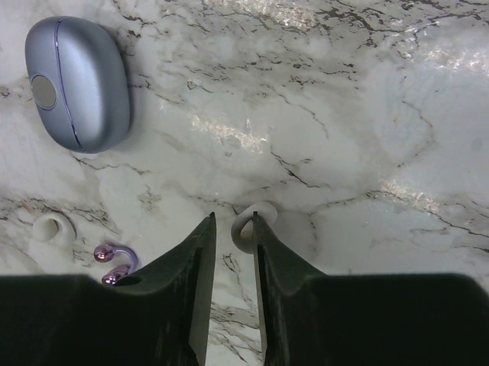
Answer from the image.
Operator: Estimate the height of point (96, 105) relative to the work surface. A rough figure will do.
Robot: 2 cm
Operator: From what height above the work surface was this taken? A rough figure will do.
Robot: 14 cm
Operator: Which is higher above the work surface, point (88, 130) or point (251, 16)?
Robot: point (88, 130)
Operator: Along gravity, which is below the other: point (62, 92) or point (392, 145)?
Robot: point (392, 145)
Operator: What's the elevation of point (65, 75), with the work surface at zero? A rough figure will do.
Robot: 3 cm
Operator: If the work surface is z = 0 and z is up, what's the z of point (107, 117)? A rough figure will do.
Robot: 2 cm
